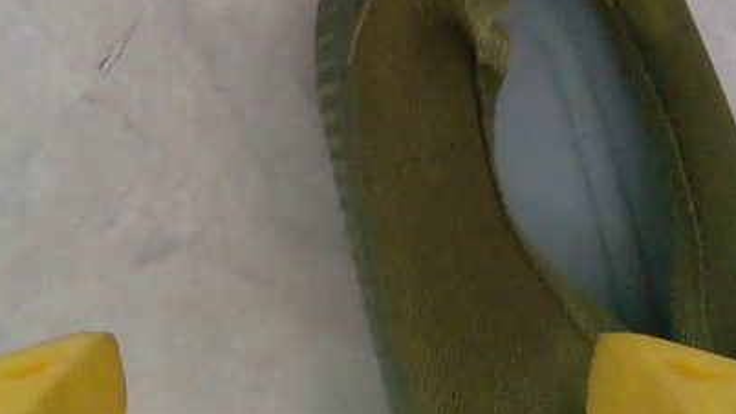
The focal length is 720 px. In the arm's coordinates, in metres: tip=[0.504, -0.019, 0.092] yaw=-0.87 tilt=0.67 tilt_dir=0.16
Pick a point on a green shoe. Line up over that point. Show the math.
Green shoe: pixel (628, 222)
Where the gripper would land: (238, 298)
Error right in the picture ≈ 0.067 m
Error up in the picture ≈ 0.016 m
Picture right, in the arm's axes = (cos(yaw), sin(yaw)) = (cos(-0.87), sin(-0.87)) = (0.645, -0.764)
Picture up, in the arm's axes = (-sin(yaw), cos(yaw)) = (0.764, 0.645)
Move = error right · picture right + error up · picture up = 0.067 · (0.645, -0.764) + 0.016 · (0.764, 0.645) = (0.055, -0.041) m
Goal = tip + move = (0.504, -0.019) + (0.055, -0.041) = (0.559, -0.060) m
Length of the move = √(0.055² + (-0.041)²) = 0.069 m
Lined up before the move (within 0.02 m)? 0.069 ≥ 0.02, so no
